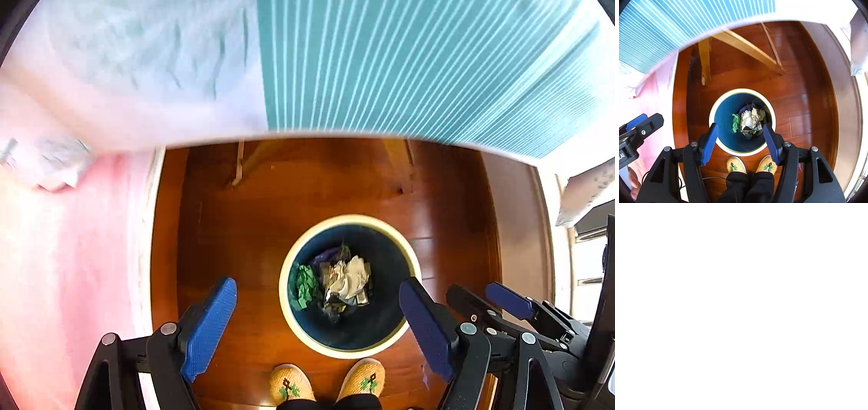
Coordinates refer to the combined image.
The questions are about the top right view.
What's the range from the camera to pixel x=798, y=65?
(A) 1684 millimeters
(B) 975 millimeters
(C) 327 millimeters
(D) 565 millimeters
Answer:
D
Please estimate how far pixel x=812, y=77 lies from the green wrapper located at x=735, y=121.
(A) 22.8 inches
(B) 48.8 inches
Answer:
A
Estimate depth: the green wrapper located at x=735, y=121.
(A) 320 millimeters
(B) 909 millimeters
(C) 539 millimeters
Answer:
C
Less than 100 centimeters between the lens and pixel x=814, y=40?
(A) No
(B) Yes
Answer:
B
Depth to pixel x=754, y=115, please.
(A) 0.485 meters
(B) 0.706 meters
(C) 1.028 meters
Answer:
A
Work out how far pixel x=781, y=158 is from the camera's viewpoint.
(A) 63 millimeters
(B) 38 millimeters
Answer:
A
